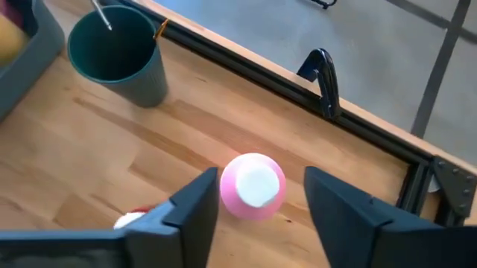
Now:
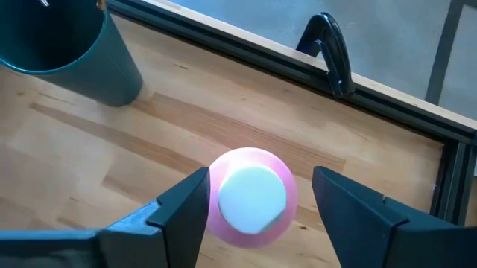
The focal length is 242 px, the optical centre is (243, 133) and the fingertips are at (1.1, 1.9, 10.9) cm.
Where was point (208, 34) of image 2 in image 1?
[226, 55]
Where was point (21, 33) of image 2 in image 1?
[90, 48]
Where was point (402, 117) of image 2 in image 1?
[377, 139]
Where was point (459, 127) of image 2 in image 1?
[421, 152]
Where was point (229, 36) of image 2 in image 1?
[242, 59]
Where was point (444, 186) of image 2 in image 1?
[404, 198]
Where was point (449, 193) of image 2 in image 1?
[407, 205]
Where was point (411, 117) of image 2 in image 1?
[384, 140]
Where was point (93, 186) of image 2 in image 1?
[120, 171]
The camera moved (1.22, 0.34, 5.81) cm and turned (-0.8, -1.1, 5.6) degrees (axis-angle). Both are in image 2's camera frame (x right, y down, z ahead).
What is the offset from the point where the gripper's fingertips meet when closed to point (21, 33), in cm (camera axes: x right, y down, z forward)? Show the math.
Match in image 1: (90, 48)
Lens distortion: small
Corrected for the turn = (90, 48) rotated by (0.8, 1.1, -5.6) degrees = (88, 60)
Disparity in x = 88 - 21 = 67 px
Pixels from centre = 88 - 243 = -155 px
Depth = (focal length · move right - pixels from centre · move ahead) / disparity = (242 · 1.22 - (-155) · 5.81) / 67 = (295.24 - (-900.55)) / 67 = 1195.79 / 67 = 17.8 cm
Right of the camera ≈ -16.5 cm
Down from the camera ≈ -7.5 cm
Offset = (right, down, depth) - fingertips = (-16.5, -7.5, 17.8) - (1.1, 1.9, 10.9) = (-17.6, -9.4, 6.9) cm
Is that point where the fingertips would close? no
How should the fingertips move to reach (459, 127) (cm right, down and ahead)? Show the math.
Match in image 1: (421, 152)
Lens distortion: small
Corrected for the turn = (421, 152) rotated by (0.8, 1.1, -5.6) degrees = (429, 131)
Disparity in x = 429 - 459 = -30 px
Pixels from centre = 429 - 243 = 186 px
Depth = (focal length · move right - pixels from centre · move ahead) / disparity = (242 · 1.22 - 186 · 5.81) / (-30) = (295.24 - 1080.66) / (-30) = -785.42 / (-30) = 26.2 cm
Right of the camera ≈ 23.7 cm
Down from the camera ≈ -0.7 cm
Offset = (right, down, depth) - fingertips = (23.7, -0.7, 26.2) - (1.1, 1.9, 10.9) = (22.6, -2.6, 15.3) cm
Is that point where the fingertips would close? no
